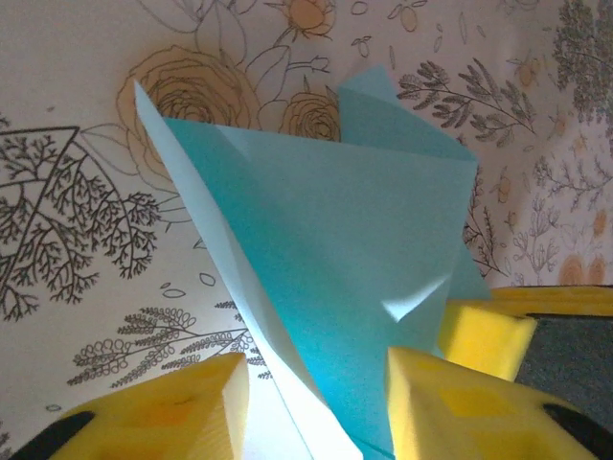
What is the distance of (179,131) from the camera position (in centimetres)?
10.3

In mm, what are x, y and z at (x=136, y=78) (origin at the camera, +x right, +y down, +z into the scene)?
(-45, -40, 97)

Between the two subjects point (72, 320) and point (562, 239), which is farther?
point (562, 239)

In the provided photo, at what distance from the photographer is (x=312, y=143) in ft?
0.396

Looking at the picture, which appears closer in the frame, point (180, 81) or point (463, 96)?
point (180, 81)

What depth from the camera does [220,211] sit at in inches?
4.23

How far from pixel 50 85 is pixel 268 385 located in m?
0.107

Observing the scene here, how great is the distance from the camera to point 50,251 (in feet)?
0.296

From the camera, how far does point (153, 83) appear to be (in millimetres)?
99

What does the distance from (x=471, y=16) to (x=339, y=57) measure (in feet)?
0.269

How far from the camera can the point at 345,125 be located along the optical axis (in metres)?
0.135

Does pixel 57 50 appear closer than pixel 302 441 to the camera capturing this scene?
Yes

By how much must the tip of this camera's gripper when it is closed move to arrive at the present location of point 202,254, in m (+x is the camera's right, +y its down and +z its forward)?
(-0.034, -0.027, 0.017)

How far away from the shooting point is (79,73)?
9.0 centimetres

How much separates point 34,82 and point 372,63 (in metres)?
0.106

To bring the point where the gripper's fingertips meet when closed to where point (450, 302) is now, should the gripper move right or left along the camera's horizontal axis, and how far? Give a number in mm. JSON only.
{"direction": "right", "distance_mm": 51}

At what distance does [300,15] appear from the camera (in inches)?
4.77

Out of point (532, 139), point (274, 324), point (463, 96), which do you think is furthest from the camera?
point (532, 139)

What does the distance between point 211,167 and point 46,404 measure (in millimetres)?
74

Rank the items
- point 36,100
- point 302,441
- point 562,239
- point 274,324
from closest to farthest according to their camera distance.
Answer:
point 36,100 < point 274,324 < point 302,441 < point 562,239

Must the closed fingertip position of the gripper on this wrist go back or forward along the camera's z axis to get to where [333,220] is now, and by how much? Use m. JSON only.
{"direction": "forward", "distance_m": 0.032}

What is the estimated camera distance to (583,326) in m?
0.101

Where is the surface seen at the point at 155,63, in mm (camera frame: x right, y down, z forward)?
(-41, -45, 99)

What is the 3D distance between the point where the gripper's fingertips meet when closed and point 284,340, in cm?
2.1

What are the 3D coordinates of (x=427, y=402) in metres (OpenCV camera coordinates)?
(0.020, 0.030, 0.064)

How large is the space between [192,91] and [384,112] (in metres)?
0.073

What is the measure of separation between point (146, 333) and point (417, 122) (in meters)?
0.127
